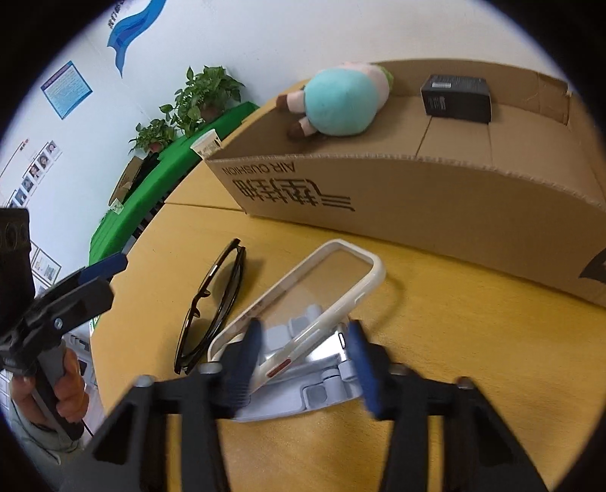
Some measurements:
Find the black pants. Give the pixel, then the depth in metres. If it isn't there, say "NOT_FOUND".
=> NOT_FOUND
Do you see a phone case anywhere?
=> yes
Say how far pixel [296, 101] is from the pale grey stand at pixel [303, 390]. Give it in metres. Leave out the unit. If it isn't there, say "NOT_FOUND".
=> 0.307
